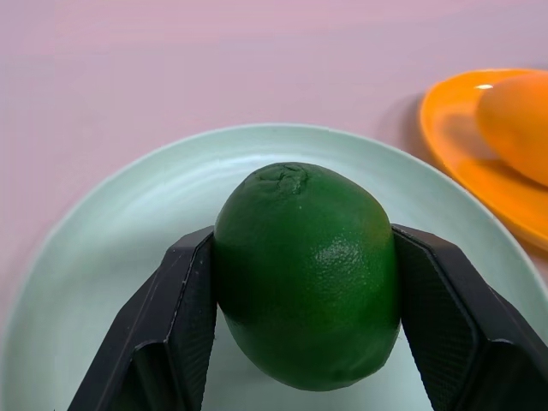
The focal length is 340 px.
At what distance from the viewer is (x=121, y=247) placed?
0.159 m

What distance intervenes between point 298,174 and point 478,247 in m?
0.106

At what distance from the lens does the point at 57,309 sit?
133 mm

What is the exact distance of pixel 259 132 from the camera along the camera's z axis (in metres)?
0.195

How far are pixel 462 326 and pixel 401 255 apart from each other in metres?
0.028

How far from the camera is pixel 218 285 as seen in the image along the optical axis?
0.296ft

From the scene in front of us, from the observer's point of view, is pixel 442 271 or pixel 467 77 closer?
pixel 442 271

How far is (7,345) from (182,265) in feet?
0.292

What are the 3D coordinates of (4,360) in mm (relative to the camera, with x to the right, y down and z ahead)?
(-90, 51, 111)

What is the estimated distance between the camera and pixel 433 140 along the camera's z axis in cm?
20.7

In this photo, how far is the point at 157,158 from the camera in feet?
0.599

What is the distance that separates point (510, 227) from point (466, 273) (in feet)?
0.394

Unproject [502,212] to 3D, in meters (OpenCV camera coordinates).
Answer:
(0.111, 0.003, 0.163)

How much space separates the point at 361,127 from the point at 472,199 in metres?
0.099

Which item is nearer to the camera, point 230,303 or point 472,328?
point 472,328

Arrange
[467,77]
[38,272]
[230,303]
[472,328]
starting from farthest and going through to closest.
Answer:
[467,77] → [38,272] → [230,303] → [472,328]

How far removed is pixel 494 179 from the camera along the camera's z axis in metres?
0.196

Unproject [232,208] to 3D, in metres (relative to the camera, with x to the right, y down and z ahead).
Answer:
(-0.011, 0.000, 0.092)

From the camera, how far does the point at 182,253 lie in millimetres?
80

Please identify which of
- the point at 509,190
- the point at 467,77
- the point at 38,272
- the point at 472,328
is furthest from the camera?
the point at 467,77

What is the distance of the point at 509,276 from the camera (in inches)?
5.79

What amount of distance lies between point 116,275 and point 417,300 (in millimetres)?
126

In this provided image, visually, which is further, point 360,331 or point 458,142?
point 458,142
